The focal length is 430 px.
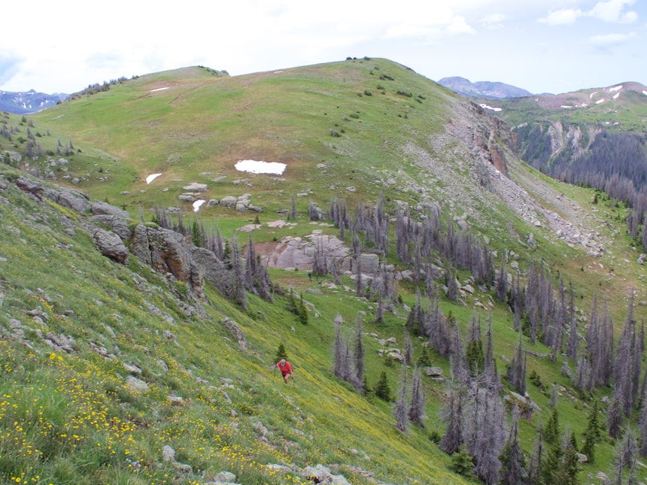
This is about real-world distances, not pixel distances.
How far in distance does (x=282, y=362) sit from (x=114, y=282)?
10991mm

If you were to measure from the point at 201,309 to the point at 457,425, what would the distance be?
28883 millimetres

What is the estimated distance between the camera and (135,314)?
68.9 ft

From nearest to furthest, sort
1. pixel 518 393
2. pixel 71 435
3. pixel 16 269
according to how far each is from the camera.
pixel 71 435 < pixel 16 269 < pixel 518 393

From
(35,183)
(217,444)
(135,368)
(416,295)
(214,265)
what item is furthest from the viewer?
(416,295)

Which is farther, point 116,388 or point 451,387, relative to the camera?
point 451,387

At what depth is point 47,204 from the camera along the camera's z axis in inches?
1239

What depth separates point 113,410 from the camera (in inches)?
389

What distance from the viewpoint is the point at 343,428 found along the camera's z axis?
23.5 metres

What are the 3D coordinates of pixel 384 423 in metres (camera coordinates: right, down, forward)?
(4.99, 15.24, 36.81)

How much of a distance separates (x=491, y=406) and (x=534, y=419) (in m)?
22.1

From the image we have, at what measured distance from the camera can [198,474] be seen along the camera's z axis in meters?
8.55

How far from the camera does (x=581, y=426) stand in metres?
68.1

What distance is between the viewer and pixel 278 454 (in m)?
12.9

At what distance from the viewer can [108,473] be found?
22.7ft

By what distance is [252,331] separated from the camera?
38300 mm

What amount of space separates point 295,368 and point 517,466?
28.4m

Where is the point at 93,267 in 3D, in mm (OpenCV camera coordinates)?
(-13935, 1521, 25015)

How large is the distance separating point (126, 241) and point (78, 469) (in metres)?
30.1

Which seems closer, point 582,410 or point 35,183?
point 35,183

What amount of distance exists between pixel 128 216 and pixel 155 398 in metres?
31.2

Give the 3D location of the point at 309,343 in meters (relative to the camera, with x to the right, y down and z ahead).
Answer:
(-1.84, 12.54, 53.53)

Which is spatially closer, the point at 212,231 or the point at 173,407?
the point at 173,407
